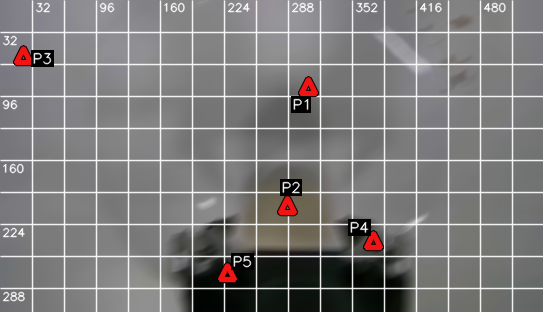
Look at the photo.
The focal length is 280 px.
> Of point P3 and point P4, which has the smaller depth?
point P4
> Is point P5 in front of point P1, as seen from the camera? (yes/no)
yes
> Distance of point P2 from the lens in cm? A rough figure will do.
26 cm
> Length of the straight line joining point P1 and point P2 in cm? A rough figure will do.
11 cm
